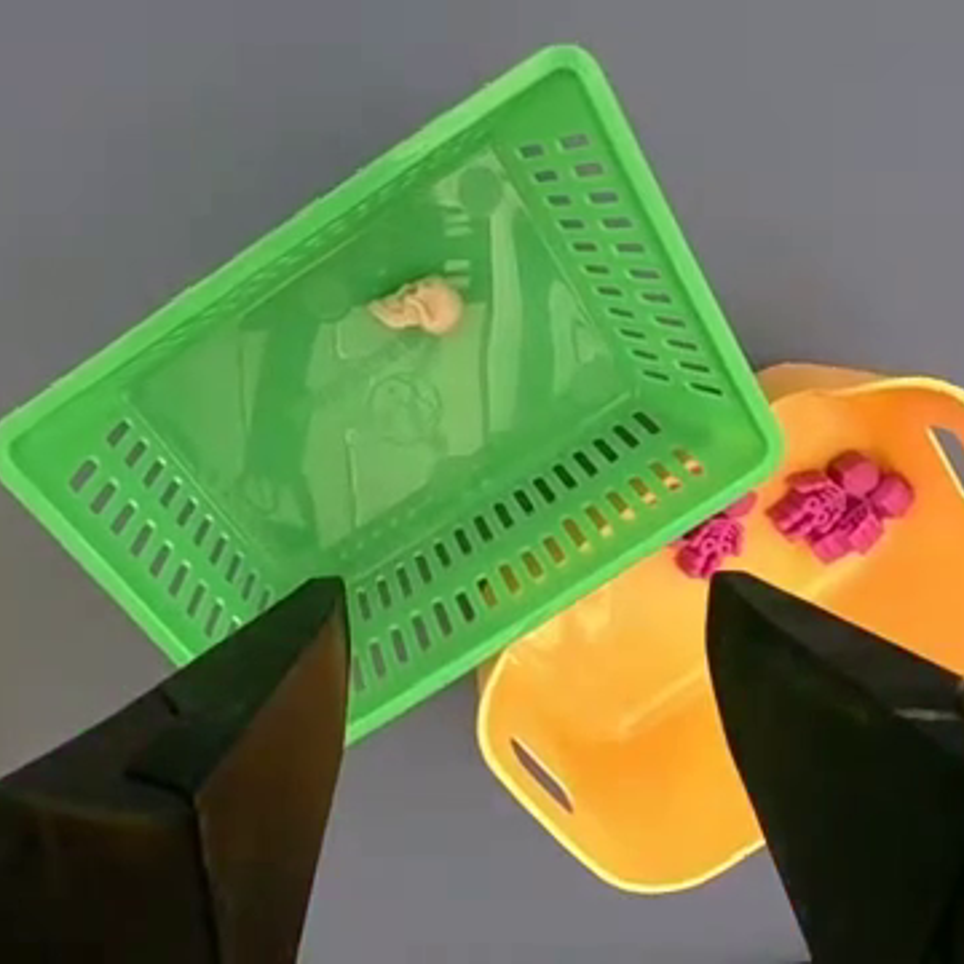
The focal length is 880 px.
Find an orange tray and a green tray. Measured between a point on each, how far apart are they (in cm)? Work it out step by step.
Orange tray: at (598, 724), depth ≈ 29.8 cm
Green tray: at (282, 443), depth ≈ 24.9 cm
Offset in the image plane ≈ 13.6 cm
Depth offset = 29.8 - 24.9 = 4.9 cm
Distance = sqrt(offset in the image plane^2 + depth offset^2) = sqrt(13.6^2 + 4.9^2) = 14.5 cm
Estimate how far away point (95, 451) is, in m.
0.21
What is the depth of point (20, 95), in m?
0.21
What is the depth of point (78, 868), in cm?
4.3
